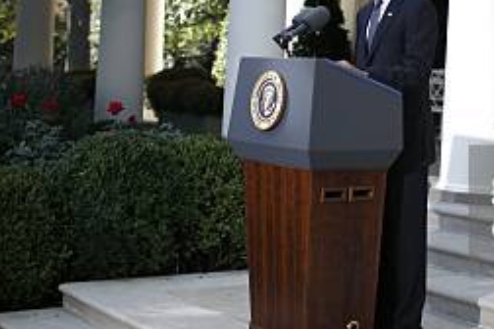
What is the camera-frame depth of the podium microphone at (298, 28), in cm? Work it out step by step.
Edges: (280, 48), (326, 7)
Actual size parallel to the image plane ≈ 24.9 cm
Size in the image = sqrt((326 - 280)^2 + (48 - 7)^2) = 62 px
Focal length ≈ 1030 px
Depth = focal length * actual size / size in the image = 1030 * 24.9 / 62 = 413.7 cm
